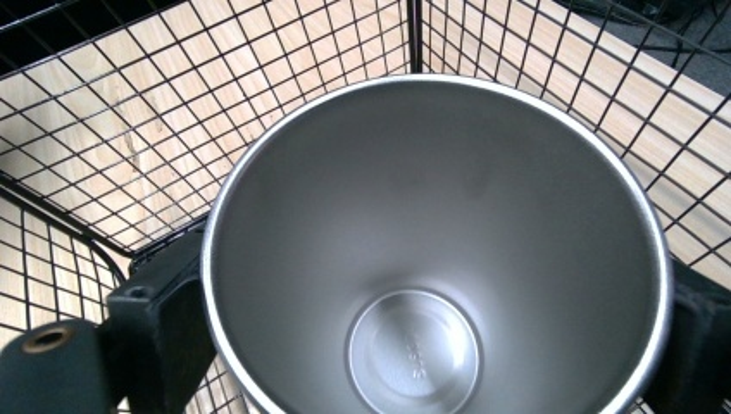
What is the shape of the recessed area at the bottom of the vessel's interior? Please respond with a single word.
Circular

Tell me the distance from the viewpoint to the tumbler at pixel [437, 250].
The camera is 12.0 cm from the tumbler at pixel [437, 250].

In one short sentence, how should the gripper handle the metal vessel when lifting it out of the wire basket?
The gripper should hold it firmly on opposite sides and raise it straight up to avoid striking the basket.

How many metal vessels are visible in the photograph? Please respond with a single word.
One

